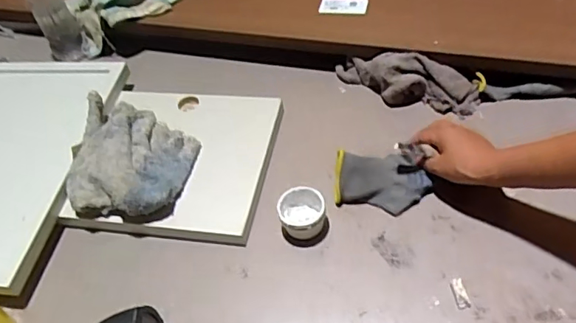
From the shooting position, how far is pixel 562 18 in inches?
29.81

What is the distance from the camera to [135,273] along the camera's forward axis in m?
0.628

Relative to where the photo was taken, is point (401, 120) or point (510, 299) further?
point (401, 120)

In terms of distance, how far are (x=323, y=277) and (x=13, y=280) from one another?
36.9 centimetres

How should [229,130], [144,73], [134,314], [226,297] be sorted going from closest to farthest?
[134,314], [226,297], [229,130], [144,73]

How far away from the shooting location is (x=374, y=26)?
786mm

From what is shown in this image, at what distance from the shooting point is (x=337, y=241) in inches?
25.03

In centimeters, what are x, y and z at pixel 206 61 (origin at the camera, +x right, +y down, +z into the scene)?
(-14.2, -17.4, 88.4)

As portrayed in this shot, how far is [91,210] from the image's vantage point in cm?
65.7

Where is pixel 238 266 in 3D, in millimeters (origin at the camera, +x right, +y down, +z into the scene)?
(-61, 130, 627)

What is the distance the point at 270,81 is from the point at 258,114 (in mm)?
81

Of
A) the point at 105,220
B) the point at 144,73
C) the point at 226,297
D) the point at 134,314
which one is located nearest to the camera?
the point at 134,314

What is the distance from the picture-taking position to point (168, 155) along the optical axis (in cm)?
69.7

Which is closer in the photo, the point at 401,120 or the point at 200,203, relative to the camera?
the point at 200,203

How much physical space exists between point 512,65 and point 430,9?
165 mm

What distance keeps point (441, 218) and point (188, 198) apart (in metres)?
0.326

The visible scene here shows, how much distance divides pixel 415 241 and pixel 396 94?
0.234 m

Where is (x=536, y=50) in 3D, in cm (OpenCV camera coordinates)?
(34.5, -15.4, 70.7)

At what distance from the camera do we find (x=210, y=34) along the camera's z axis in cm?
83.9

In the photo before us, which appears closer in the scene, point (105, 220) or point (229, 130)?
point (105, 220)

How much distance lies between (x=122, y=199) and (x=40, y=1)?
416mm

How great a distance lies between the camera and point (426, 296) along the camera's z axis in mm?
575

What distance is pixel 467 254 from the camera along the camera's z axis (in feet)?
1.962
